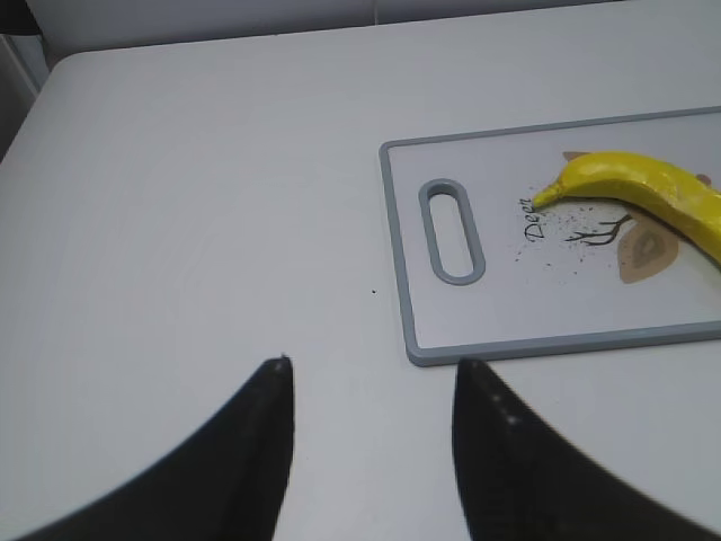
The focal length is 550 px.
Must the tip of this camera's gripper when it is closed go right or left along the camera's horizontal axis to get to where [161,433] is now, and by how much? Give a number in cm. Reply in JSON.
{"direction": "left", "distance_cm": 12.3}

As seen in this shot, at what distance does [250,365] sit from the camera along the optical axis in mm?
362

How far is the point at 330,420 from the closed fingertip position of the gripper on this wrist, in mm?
227

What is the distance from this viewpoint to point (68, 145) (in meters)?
0.517

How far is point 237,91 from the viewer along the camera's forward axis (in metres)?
0.554

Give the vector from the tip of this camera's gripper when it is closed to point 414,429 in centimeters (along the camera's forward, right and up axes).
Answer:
(20.8, 2.9, -7.3)

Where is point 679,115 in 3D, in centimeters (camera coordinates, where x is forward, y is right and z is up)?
(48.3, 27.5, 11.8)

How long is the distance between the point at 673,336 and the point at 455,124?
0.819 ft

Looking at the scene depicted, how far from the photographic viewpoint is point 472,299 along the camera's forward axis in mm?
377

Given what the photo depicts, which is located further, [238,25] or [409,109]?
[238,25]

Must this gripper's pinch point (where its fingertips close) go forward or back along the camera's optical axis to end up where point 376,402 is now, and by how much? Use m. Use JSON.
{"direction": "forward", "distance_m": 0.220}

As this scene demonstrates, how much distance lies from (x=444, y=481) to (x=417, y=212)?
200 mm

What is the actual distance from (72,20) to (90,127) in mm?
169

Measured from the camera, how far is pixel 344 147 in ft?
1.609

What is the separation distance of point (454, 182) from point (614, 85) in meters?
0.199

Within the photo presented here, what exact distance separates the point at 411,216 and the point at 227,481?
364mm

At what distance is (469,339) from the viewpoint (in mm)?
358

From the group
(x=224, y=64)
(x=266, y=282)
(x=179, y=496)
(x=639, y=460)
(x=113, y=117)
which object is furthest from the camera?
(x=224, y=64)

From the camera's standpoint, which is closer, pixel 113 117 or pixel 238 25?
pixel 113 117

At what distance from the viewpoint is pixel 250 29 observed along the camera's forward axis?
639 mm

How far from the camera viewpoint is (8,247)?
1.451ft

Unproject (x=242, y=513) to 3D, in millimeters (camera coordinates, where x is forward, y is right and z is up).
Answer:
(80, -17, -37)

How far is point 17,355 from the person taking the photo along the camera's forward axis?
379 millimetres

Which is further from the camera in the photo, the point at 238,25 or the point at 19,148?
the point at 238,25

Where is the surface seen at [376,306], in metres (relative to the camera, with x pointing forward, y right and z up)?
(0.384, 0.011, -0.037)

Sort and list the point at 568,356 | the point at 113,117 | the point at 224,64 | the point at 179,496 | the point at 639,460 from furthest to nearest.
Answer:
1. the point at 224,64
2. the point at 113,117
3. the point at 568,356
4. the point at 639,460
5. the point at 179,496

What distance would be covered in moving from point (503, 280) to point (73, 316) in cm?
30.4
